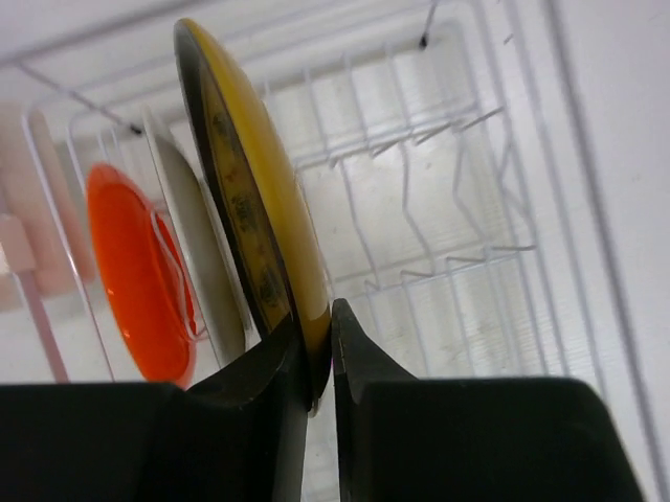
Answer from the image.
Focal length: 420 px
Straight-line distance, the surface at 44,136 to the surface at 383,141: 0.227 metres.
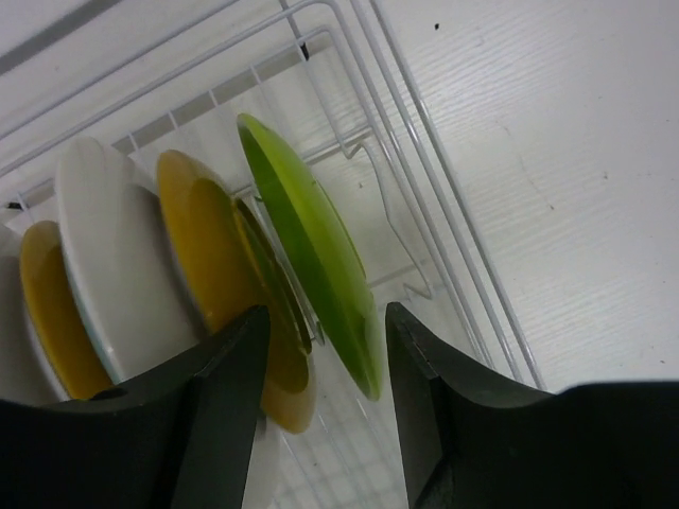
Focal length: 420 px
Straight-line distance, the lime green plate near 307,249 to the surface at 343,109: 0.141 metres.
